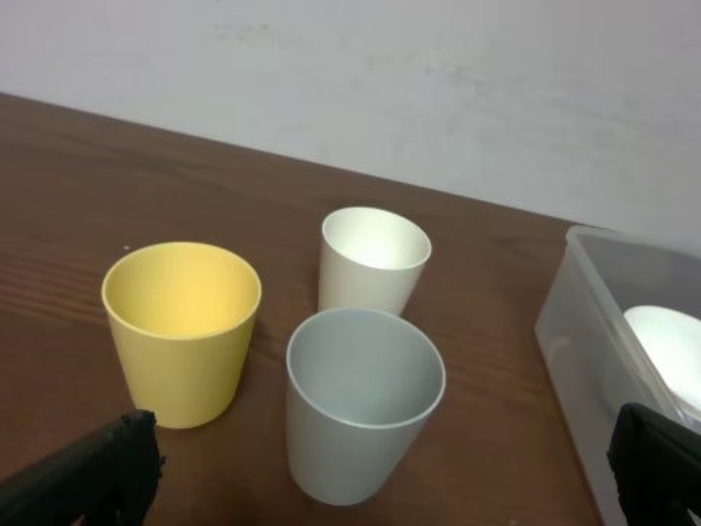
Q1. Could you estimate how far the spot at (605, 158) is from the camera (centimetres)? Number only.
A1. 55.6

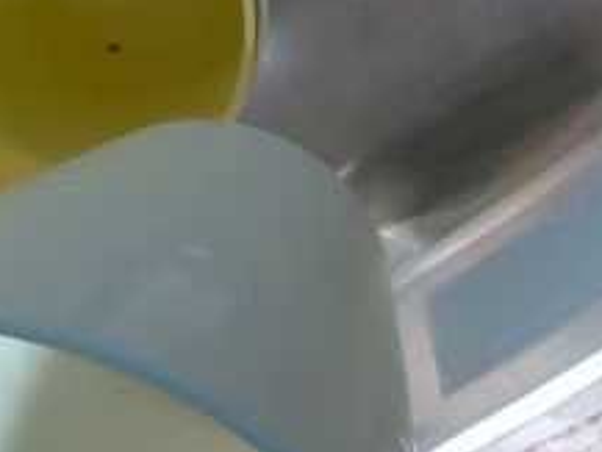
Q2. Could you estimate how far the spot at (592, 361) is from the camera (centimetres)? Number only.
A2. 18.0

